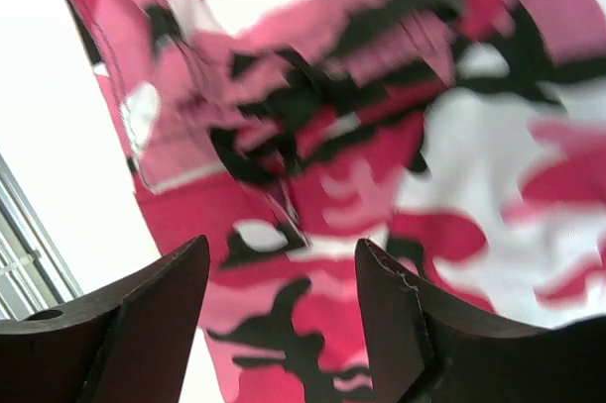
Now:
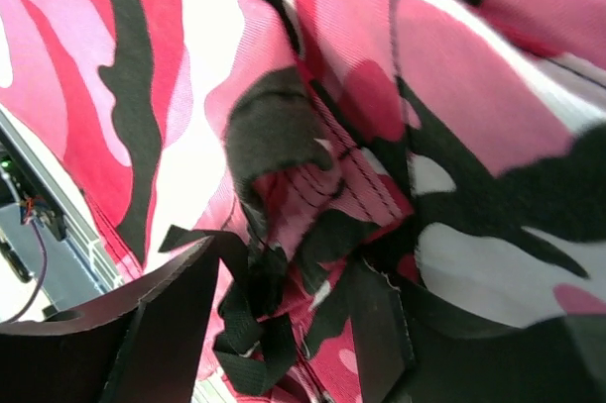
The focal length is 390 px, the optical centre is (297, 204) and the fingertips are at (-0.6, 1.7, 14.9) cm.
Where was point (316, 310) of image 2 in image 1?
[326, 140]
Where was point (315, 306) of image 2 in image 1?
[328, 136]
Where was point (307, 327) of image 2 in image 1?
[311, 150]
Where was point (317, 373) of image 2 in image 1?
[295, 190]
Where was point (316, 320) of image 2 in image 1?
[320, 146]
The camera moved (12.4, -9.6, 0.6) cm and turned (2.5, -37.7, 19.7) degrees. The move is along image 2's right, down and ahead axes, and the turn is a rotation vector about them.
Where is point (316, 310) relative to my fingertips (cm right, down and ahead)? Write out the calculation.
In image 1: (326, 140)
Lens distortion: small
Corrected for the turn = (326, 140) rotated by (-2.5, 37.7, -19.7) degrees = (606, 79)
Parallax in x = 606 - 316 = 290 px
Pixels from centre = 606 - 297 = 309 px
Depth = (focal length × move right - pixels from centre × move ahead) / parallax = (390 × 12.4 - 309 × 0.6) / 290 = (4836 - 185.4) / 290 = 4650.6 / 290 = 16.0 cm
Right of the camera = (x - centre x) × depth / focal length = (316 - 297) × 16.0 / 390 = 0.8 cm
Down from the camera = (y - centre y) × depth / focal length = (310 - 204) × 16.0 / 390 = 4.3 cm
Offset = (right, down, depth) - fingertips = (0.8, 4.3, 16.0) - (-0.6, 1.7, 14.9) = (1.4, 2.6, 1.1) cm
Would closing now pinch that exact spot? no
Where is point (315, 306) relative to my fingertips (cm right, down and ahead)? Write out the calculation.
In image 1: (328, 136)
Lens distortion: small
Corrected for the turn = (328, 136) rotated by (-2.5, 37.7, -19.7) degrees = (607, 73)
Parallax in x = 607 - 315 = 292 px
Pixels from centre = 607 - 297 = 310 px
Depth = (focal length × move right - pixels from centre × move ahead) / parallax = (390 × 12.4 - 310 × 0.6) / 292 = (4836 - 186) / 292 = 4650 / 292 = 15.9 cm
Right of the camera = (x - centre x) × depth / focal length = (315 - 297) × 15.9 / 390 = 0.7 cm
Down from the camera = (y - centre y) × depth / focal length = (306 - 204) × 15.9 / 390 = 4.2 cm
Offset = (right, down, depth) - fingertips = (0.7, 4.2, 15.9) - (-0.6, 1.7, 14.9) = (1.3, 2.5, 1.0) cm
Would closing now pinch that exact spot? no
